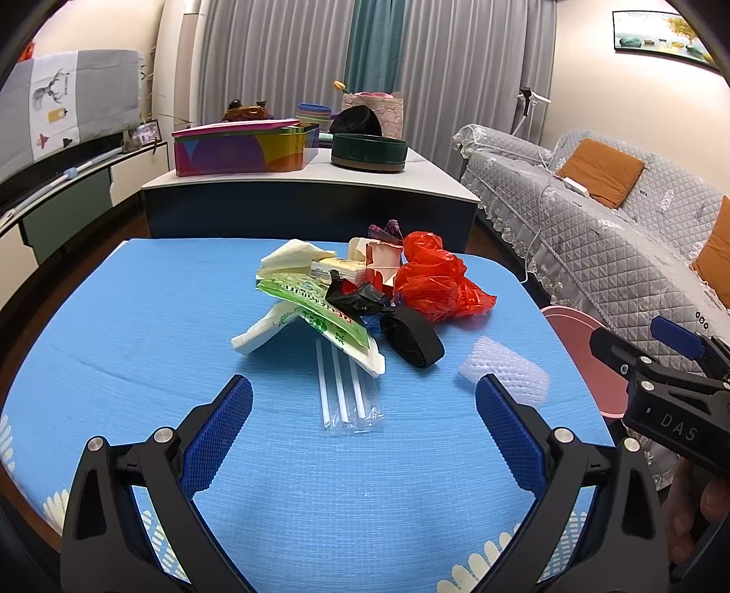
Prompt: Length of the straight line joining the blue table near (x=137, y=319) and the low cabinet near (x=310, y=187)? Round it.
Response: Around 30 centimetres

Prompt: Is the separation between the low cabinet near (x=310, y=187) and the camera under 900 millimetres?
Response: Yes

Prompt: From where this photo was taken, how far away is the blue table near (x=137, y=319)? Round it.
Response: Around 25 centimetres

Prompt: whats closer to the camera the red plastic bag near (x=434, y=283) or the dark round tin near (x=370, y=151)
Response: The red plastic bag

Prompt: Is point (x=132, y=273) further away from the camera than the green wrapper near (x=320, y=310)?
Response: Yes

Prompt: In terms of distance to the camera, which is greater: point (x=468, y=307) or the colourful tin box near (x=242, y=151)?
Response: The colourful tin box near (x=242, y=151)

